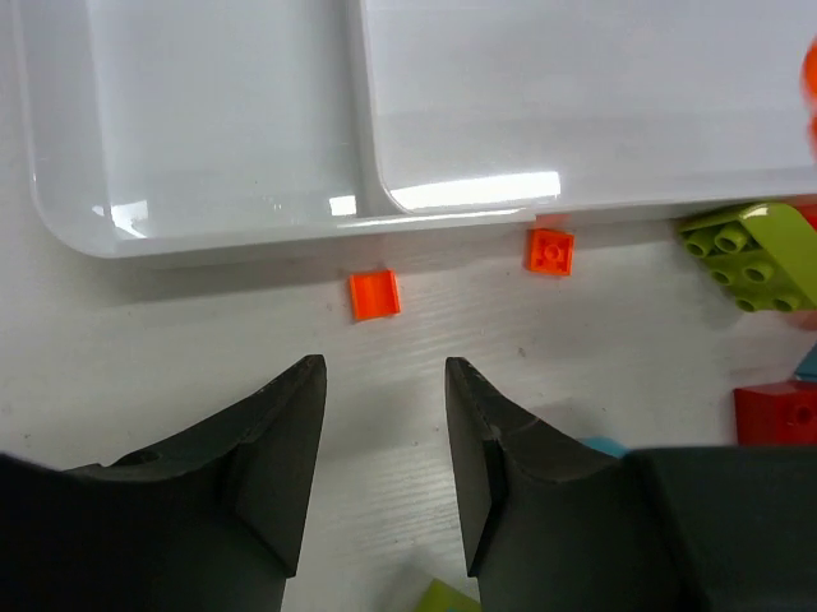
(1) Of the white tray located at column 194, row 124 and the lime green brick located at column 758, row 247, which would the gripper's fingertips have to travel a shorter distance to reach?
Solution: The white tray.
(2) If the robot picked up the small orange tile located at column 375, row 298, which horizontal direction would it need to carry it to reach the white tray located at column 194, row 124?
Solution: Left.
(3) Say whether the small orange tile located at column 375, row 298 appears up or down from the white tray located at column 194, row 124 in the image.
Solution: Down.
